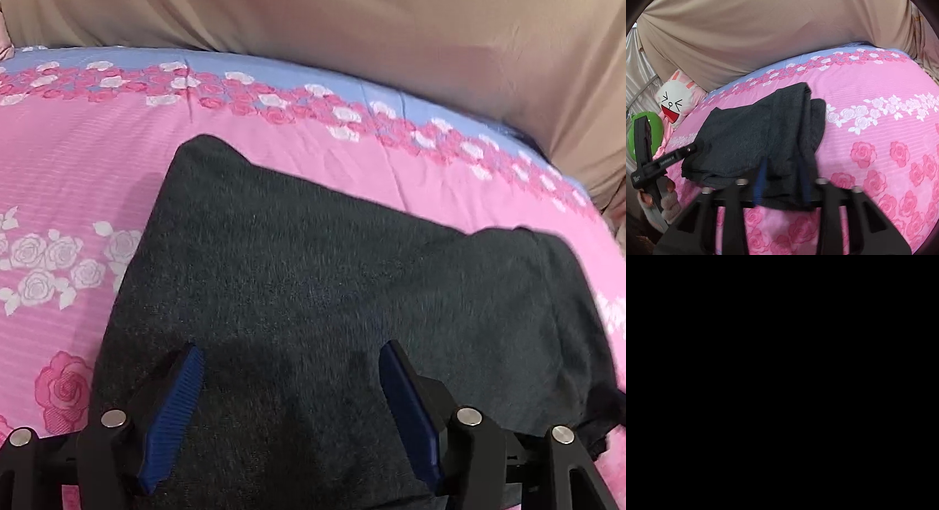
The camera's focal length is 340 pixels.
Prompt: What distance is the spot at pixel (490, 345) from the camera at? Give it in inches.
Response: 6.2 inches

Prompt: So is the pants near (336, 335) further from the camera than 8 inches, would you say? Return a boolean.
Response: false

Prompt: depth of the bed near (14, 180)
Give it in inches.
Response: 6.9 inches

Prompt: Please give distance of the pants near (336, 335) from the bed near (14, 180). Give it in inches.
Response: 9.7 inches

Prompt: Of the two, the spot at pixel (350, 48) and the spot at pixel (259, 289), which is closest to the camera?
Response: the spot at pixel (259, 289)

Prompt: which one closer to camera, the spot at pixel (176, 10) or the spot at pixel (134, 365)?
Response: the spot at pixel (134, 365)

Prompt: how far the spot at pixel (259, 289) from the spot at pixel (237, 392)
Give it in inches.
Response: 1.8 inches

